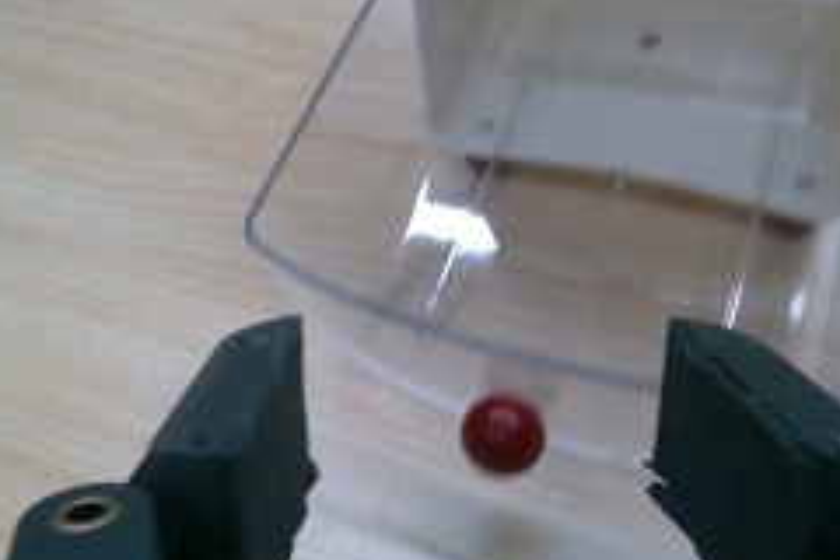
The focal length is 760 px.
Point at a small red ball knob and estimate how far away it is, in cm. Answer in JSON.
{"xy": [505, 435], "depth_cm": 14.4}
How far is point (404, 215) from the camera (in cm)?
24.7
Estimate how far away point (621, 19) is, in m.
0.307
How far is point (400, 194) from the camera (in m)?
0.254
